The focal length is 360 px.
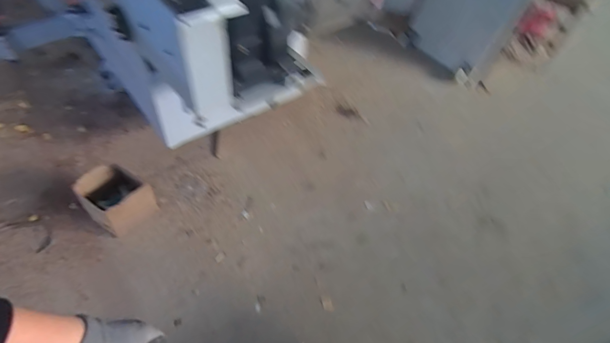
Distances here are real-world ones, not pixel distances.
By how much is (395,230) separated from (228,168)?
0.795 meters

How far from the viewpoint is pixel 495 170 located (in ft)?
5.228

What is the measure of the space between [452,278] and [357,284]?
409 millimetres

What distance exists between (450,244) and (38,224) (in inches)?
64.73

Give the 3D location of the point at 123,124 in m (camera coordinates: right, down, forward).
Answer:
(-0.909, -0.234, 1.791)

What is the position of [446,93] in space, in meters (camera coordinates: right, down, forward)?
(0.882, -0.484, 2.225)

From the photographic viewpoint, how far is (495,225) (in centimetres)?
150.3

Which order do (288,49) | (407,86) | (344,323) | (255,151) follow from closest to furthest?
1. (288,49)
2. (344,323)
3. (255,151)
4. (407,86)

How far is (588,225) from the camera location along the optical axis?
1.426m

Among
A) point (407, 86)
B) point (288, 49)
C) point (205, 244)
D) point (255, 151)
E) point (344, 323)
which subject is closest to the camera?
point (288, 49)

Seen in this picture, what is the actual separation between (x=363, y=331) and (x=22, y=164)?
1.627 metres

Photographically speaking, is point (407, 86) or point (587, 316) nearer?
point (587, 316)

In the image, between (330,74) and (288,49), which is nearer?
(288,49)

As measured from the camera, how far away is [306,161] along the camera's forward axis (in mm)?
1585

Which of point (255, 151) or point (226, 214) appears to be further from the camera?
point (255, 151)

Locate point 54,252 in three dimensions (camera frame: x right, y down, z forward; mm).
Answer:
(-924, 301, 1320)

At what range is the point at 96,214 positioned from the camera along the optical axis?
1304 millimetres

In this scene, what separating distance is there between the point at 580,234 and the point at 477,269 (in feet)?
1.388

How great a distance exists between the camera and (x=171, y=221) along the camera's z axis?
143.6 centimetres

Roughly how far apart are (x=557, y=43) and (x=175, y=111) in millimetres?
2402

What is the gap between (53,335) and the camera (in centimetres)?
37.1

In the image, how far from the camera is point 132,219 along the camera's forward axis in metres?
1.400

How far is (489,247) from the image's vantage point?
1.465 m
